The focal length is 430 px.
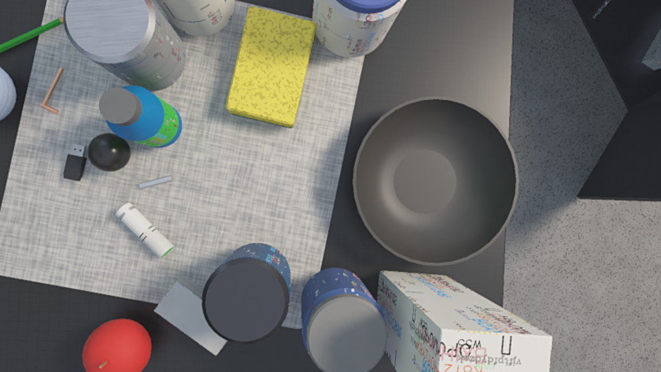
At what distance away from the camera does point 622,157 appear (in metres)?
1.151

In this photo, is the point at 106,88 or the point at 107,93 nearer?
the point at 107,93

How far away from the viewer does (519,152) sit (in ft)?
4.017

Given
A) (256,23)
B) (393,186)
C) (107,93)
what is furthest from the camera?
(393,186)

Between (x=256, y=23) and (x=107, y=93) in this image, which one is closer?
(x=107, y=93)

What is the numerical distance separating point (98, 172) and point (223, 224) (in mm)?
142

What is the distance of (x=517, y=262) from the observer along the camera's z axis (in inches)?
48.07

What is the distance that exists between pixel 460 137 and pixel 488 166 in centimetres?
4.4

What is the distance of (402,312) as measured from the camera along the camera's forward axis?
373 mm

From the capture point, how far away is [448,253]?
455 mm

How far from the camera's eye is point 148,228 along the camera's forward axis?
0.446m

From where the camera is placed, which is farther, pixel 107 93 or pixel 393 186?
pixel 393 186

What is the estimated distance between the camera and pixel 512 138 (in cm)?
122.3

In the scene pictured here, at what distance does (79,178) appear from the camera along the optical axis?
17.80 inches

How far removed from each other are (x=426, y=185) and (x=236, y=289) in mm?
240

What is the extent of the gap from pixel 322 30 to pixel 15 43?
0.319m

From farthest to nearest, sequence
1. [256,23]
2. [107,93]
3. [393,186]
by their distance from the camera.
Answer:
1. [393,186]
2. [256,23]
3. [107,93]

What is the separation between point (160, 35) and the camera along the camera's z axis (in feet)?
1.239

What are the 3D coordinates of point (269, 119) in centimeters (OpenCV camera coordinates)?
(-6.3, -6.8, 44.7)

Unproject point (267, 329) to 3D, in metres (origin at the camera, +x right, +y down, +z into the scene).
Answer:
(-0.053, 0.122, 0.362)

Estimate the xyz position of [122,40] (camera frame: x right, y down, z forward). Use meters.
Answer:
(-0.171, -0.120, 0.355)

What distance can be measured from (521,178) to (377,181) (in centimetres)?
89.7

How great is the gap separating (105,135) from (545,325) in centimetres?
124.2
